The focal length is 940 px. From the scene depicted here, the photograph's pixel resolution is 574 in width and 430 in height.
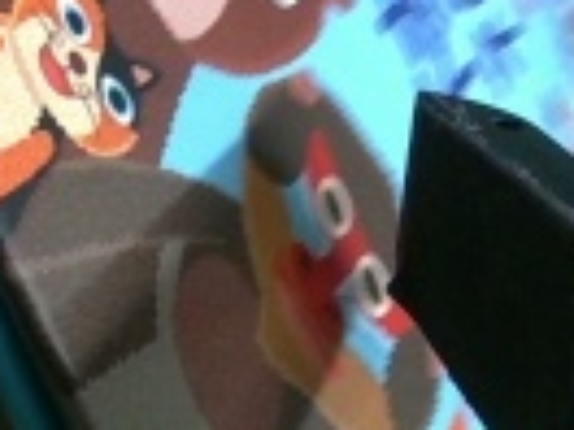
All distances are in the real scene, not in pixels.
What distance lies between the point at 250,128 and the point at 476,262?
0.140 feet

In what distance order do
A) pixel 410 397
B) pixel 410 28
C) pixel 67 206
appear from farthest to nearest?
1. pixel 410 28
2. pixel 410 397
3. pixel 67 206

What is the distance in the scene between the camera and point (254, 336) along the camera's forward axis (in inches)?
4.58

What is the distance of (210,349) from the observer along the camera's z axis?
109 millimetres

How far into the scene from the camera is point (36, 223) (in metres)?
0.08

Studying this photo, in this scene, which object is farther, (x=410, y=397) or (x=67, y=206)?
(x=410, y=397)

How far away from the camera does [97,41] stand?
88mm

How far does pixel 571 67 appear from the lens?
24.9 centimetres

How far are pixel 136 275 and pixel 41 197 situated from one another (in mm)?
18

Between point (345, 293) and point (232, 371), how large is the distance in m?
0.03

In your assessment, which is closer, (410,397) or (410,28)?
(410,397)

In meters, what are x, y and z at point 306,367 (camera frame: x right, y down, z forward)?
(0.002, 0.019, 0.124)

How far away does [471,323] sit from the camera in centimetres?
9.4

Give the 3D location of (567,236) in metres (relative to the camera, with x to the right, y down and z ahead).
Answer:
(0.021, 0.001, 0.079)

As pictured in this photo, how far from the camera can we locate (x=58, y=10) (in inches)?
3.32

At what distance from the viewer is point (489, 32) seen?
0.681 ft

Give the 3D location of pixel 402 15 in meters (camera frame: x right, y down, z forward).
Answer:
(0.020, -0.036, 0.174)

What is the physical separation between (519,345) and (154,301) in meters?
0.04

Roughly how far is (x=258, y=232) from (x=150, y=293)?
2.3 centimetres

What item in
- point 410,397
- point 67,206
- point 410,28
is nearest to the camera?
point 67,206

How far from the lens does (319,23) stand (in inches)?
5.83
